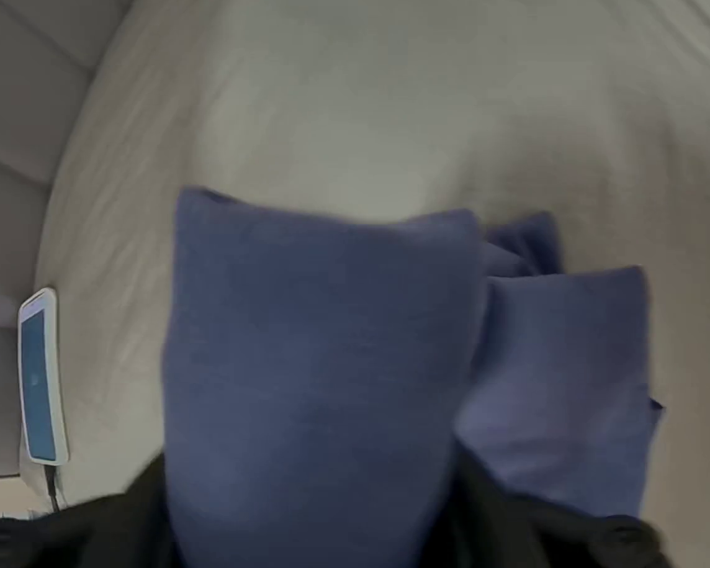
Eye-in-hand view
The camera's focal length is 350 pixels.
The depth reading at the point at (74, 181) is 26.2 centimeters.
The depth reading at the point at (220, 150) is 21.6 centimeters.
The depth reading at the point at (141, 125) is 24.7 centimeters.
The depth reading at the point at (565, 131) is 16.3 centimeters.
